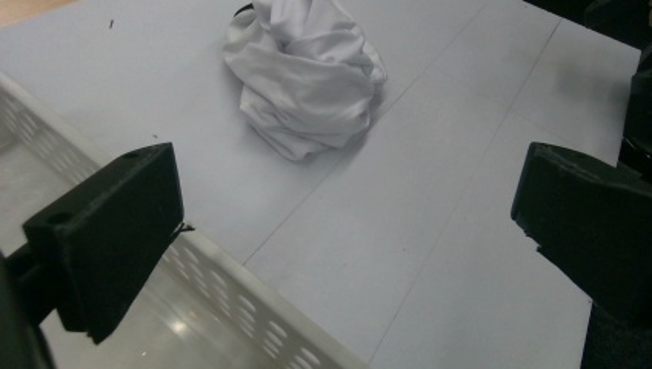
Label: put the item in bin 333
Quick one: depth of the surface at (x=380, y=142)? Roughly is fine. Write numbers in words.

two hundred eighty-one millimetres

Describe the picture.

Two dark gripper fingers are open above a pale, lined surface with a crumpled white cloth and a perforated light-coloured basket at the lower left.

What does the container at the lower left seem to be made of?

Plastic

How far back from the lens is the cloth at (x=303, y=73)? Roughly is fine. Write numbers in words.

two hundred ten millimetres

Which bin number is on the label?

333

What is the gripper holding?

Nothing; its jaws are open

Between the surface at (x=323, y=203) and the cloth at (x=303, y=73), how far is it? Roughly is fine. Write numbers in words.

ninety millimetres

